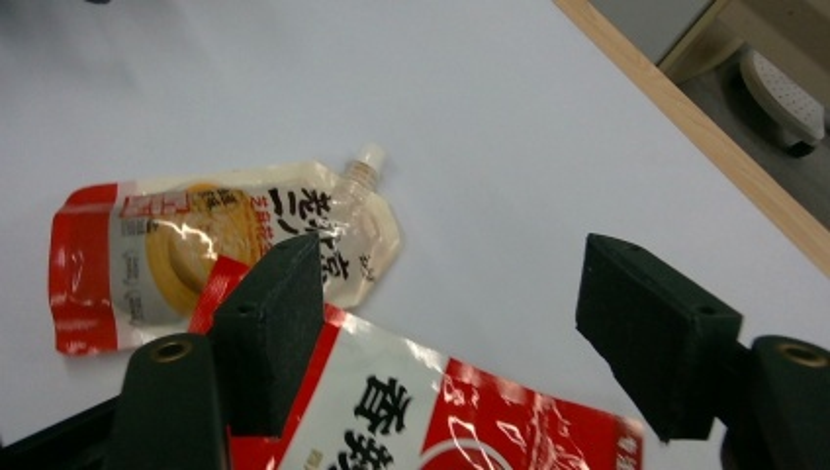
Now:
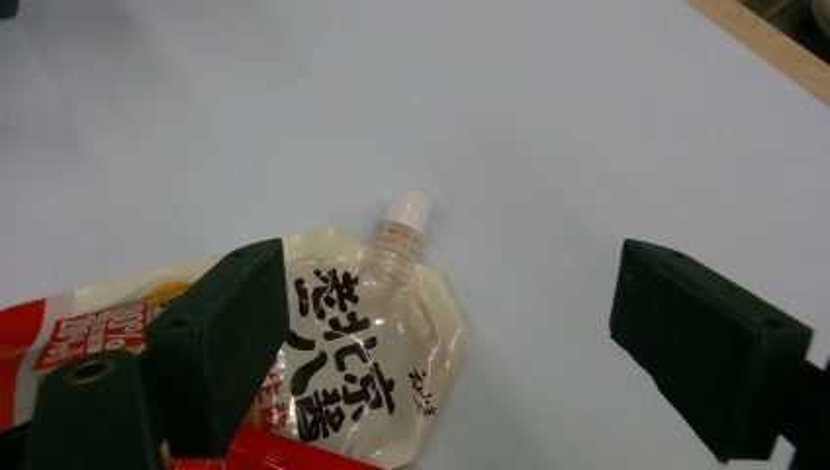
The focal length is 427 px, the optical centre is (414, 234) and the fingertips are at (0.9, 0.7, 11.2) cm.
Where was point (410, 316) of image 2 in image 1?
[363, 223]
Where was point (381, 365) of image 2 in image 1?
[342, 252]
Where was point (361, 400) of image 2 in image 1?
[326, 270]
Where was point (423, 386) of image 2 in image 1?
[368, 264]
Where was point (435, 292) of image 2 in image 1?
[383, 212]
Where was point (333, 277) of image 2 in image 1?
[314, 194]
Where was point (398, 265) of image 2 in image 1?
[358, 190]
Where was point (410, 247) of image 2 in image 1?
[368, 180]
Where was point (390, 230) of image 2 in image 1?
[356, 166]
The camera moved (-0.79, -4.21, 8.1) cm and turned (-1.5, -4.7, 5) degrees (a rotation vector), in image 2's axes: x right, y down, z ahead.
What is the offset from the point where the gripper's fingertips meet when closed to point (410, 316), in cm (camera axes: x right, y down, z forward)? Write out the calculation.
Match in image 1: (363, 223)
Lens distortion: small
Without the rotation = (363, 223) rotated by (1.5, 4.7, -5) degrees = (397, 215)
Shift in y = 215 - 316 = -101 px
Pixels from centre = 215 - 234 = -19 px
Depth = (focal length * move down - pixels from centre * move ahead) / shift = (427 * (-4.21) - (-19) * 8.1) / (-101) = (-1797.67 - (-153.9)) / (-101) = -1643.77 / (-101) = 16.3 cm
Right of the camera = (x - centre x) * depth / focal length = (410 - 414) * 16.3 / 427 = -0.2 cm
Down from the camera = (y - centre y) * depth / focal length = (316 - 234) * 16.3 / 427 = 3.1 cm
From the fingertips = (right, down, depth) - fingertips = (-0.2, 3.1, 16.3) - (0.9, 0.7, 11.2) = (-1.1, 2.4, 5.1) cm
Between the fingers? no
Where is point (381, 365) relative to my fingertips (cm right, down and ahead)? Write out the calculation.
Match in image 1: (342, 252)
Lens distortion: small
Without the rotation = (342, 252) rotated by (1.5, 4.7, -5) degrees = (379, 245)
Shift in y = 245 - 365 = -120 px
Pixels from centre = 245 - 234 = 11 px
Depth = (focal length * move down - pixels from centre * move ahead) / shift = (427 * (-4.21) - 11 * 8.1) / (-120) = (-1797.67 - 89.1) / (-120) = -1886.77 / (-120) = 15.7 cm
Right of the camera = (x - centre x) * depth / focal length = (381 - 414) * 15.7 / 427 = -1.2 cm
Down from the camera = (y - centre y) * depth / focal length = (365 - 234) * 15.7 / 427 = 4.8 cm
From the fingertips = (right, down, depth) - fingertips = (-1.2, 4.8, 15.7) - (0.9, 0.7, 11.2) = (-2.1, 4.1, 4.5) cm
Between the fingers? no
